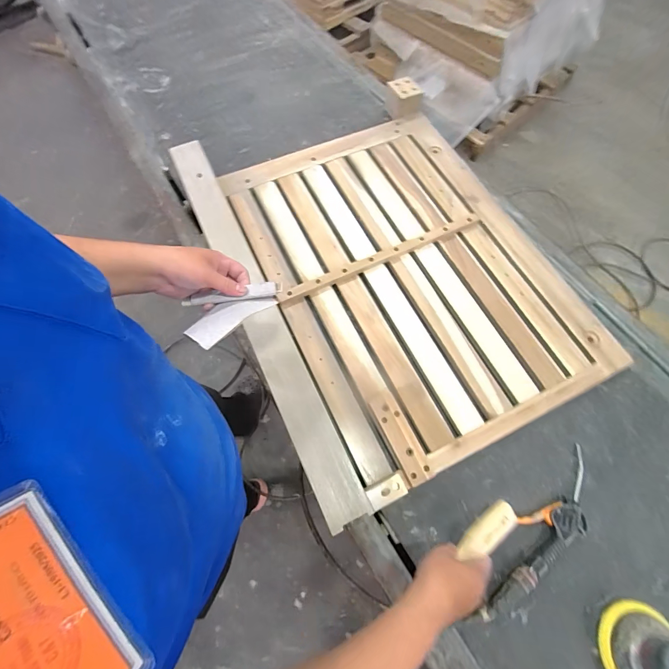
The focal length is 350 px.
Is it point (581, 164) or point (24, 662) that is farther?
point (581, 164)

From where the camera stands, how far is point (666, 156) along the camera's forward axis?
69.75 inches

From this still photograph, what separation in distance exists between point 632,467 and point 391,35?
88.10 inches

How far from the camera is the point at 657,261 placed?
63.39 inches

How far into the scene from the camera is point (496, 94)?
1632 millimetres

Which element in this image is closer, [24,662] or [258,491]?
[24,662]

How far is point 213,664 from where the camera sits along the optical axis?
1.000m

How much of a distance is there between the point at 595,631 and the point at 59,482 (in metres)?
0.714

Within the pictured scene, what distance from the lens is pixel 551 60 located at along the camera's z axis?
176.8 centimetres

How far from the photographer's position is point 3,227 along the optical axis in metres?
0.184

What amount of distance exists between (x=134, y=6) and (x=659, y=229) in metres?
2.406

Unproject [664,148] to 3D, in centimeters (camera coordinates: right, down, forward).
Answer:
(169.7, -95.8, 177.9)

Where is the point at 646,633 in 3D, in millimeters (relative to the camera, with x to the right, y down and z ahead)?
(436, 418, 484)

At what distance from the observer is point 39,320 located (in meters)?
0.189

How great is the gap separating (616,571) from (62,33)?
2.025 m

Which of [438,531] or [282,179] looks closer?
[438,531]

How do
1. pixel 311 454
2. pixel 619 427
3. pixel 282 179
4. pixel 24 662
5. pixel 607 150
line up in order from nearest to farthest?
pixel 24 662 < pixel 311 454 < pixel 619 427 < pixel 282 179 < pixel 607 150

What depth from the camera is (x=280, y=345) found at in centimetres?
59.1

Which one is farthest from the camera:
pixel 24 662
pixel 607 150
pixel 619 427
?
pixel 607 150

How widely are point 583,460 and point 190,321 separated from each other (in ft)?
4.163

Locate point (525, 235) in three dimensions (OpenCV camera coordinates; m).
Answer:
(0.431, -0.223, 0.779)

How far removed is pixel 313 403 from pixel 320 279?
258mm

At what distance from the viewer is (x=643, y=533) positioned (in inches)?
21.99
